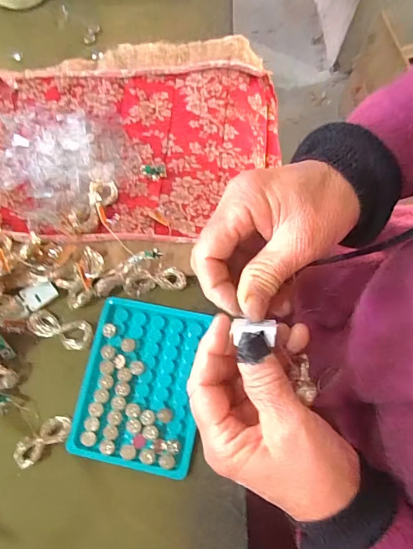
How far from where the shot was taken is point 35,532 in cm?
25.3

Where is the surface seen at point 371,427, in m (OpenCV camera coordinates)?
(0.113, 0.110, 0.273)

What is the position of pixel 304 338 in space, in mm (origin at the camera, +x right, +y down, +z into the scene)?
(61, 44, 257)

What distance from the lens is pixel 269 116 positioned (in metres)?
0.43

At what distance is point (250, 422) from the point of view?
0.24m

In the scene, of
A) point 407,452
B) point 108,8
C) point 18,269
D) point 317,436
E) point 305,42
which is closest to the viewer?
point 317,436

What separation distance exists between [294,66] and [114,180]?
1197 mm

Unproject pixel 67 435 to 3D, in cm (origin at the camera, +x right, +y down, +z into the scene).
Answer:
(-10.9, 12.7, 27.8)

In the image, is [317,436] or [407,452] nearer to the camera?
[317,436]

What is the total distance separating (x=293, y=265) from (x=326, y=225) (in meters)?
0.03

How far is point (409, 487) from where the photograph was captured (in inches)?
9.01

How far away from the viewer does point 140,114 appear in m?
0.40

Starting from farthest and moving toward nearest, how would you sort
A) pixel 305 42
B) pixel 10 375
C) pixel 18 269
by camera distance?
pixel 305 42 → pixel 18 269 → pixel 10 375

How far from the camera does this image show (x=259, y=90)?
43.1 cm

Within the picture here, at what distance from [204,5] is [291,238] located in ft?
1.11

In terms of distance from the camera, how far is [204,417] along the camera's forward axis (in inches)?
9.02

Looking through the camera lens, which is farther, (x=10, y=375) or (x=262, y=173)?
(x=10, y=375)

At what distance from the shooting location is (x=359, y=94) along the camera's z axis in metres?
1.21

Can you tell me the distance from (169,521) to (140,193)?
27.4 cm

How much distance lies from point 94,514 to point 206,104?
37.0 cm

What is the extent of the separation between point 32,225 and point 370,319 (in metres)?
0.29

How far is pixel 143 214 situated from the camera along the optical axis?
356 millimetres
